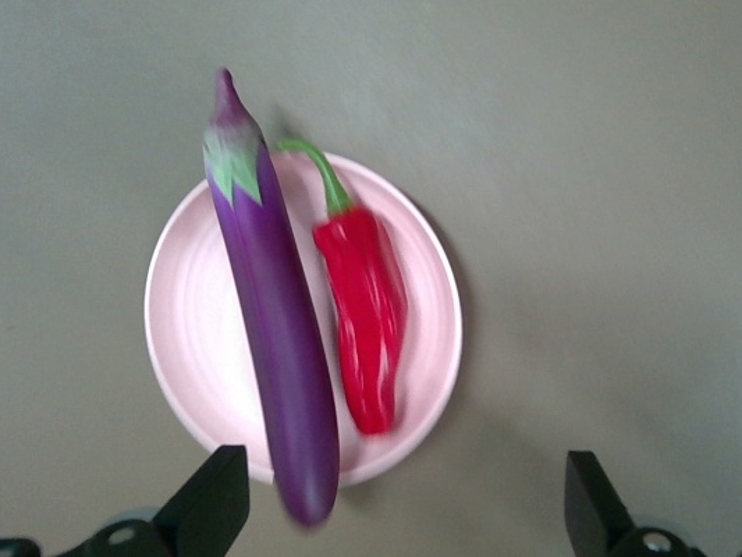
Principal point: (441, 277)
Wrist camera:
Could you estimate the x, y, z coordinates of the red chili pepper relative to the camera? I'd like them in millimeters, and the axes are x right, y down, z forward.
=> [-43, 22, 298]
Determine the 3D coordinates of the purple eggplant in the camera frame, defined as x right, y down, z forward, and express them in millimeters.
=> [-87, 34, 289]
